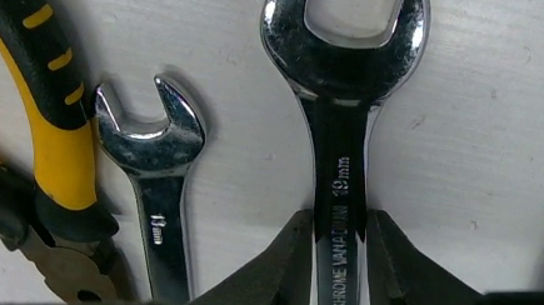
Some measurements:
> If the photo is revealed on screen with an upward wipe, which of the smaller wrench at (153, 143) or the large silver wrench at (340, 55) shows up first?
the smaller wrench
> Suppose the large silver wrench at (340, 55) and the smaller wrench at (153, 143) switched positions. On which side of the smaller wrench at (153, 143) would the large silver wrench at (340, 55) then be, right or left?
left
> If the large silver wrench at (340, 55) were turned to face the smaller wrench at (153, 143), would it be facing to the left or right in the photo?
left
